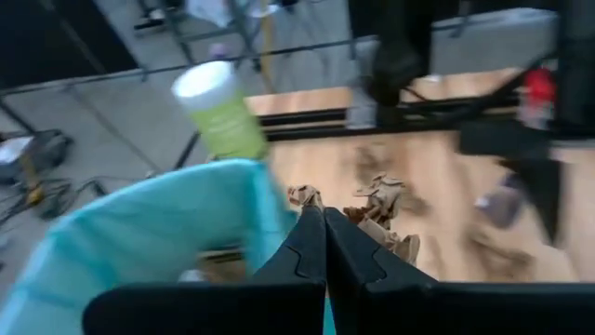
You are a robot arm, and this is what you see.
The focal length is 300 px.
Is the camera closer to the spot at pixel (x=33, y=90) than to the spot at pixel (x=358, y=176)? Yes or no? No
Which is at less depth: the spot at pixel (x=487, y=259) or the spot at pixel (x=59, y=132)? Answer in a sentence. Comparing how far the spot at pixel (x=487, y=259) and the spot at pixel (x=59, y=132) are from the camera, the nearer is the spot at pixel (x=487, y=259).
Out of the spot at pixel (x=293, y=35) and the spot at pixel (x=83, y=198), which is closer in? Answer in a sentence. Measured from the camera, the closer of the spot at pixel (x=293, y=35) and the spot at pixel (x=83, y=198) is the spot at pixel (x=83, y=198).
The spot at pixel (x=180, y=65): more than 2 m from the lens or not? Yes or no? Yes
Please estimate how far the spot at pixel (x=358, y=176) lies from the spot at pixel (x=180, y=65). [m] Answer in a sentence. The spot at pixel (x=358, y=176) and the spot at pixel (x=180, y=65) sit about 3.02 m from each other.
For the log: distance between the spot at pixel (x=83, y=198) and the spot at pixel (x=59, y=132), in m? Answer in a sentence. The estimated distance from the spot at pixel (x=59, y=132) to the spot at pixel (x=83, y=198) is 0.94 m.
